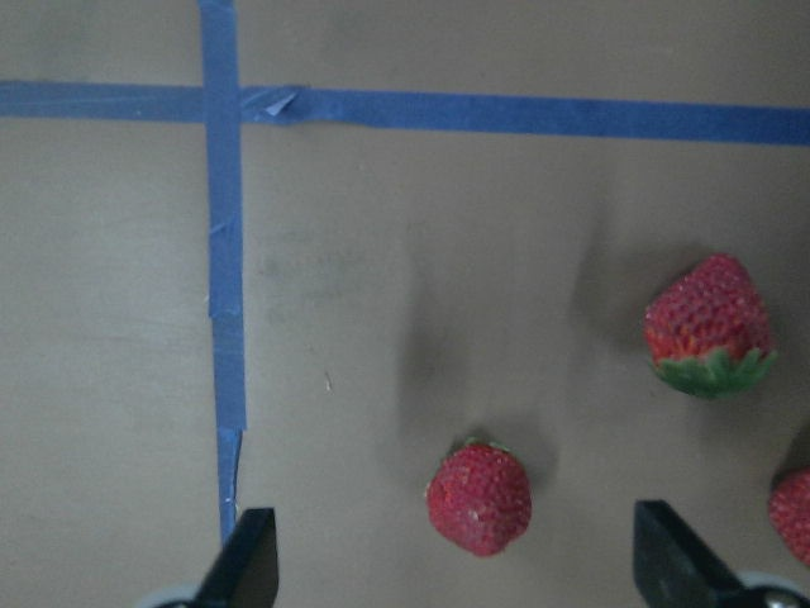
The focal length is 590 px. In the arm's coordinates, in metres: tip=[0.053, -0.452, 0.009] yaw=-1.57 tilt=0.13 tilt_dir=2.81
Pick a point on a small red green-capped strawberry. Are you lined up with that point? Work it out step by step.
Small red green-capped strawberry: at (789, 506)
Spot straight below the gripper: (450, 498)
Gap right in the picture ≈ 0.099 m
Gap up in the picture ≈ -0.006 m
Picture right, in the arm's axes = (cos(yaw), sin(yaw)) = (cos(-1.57), sin(-1.57)) = (0.001, -1.000)
Picture up, in the arm's axes = (-sin(yaw), cos(yaw)) = (1.000, 0.001)
Move = gap right × picture right + gap up × picture up = 0.099 × (0.001, -1.000) + (-0.006) × (1.000, 0.001) = (-0.006, -0.099) m
Goal = tip + move = (0.053, -0.452) + (-0.006, -0.099) = (0.047, -0.551) m
Distance to move = √((-0.006)² + (-0.099)²) = 0.099 m
Lined up (within 0.02 m)? 0.099 ≥ 0.02, so no
